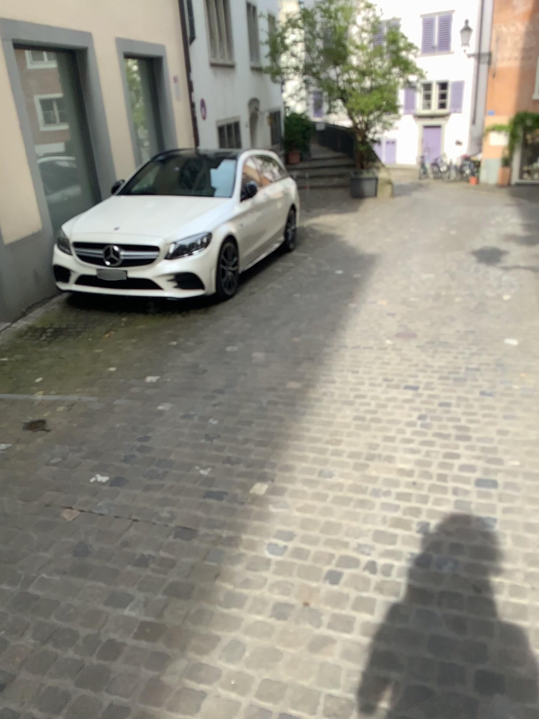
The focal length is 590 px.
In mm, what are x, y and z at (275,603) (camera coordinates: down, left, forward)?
(874, -24, 2051)

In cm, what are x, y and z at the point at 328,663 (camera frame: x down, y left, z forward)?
(95, -18, 180)

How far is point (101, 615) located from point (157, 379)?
2194mm

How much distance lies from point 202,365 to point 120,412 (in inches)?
33.6

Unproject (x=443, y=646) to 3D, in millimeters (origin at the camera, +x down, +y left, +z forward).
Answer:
(920, -548, 1850)

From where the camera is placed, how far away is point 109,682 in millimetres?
1779

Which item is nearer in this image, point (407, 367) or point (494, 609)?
point (494, 609)

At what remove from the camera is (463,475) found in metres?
2.75

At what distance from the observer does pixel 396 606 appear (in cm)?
201

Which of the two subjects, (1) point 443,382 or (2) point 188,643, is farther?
(1) point 443,382

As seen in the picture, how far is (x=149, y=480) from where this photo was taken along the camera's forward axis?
2859 millimetres

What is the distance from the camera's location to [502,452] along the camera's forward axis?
2924 mm

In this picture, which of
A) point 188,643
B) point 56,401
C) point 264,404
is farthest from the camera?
point 56,401

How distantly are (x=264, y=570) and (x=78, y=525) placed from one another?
0.86 m

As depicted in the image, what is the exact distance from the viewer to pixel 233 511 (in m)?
2.58

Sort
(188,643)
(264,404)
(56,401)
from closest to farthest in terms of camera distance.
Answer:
(188,643) < (264,404) < (56,401)

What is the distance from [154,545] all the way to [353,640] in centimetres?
90

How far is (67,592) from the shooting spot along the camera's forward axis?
7.06 feet

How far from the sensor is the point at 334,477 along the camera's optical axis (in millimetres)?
2793

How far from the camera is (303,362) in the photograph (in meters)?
4.25

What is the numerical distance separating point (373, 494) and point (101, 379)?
91.2 inches

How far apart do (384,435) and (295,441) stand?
18.9 inches

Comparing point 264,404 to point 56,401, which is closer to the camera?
point 264,404
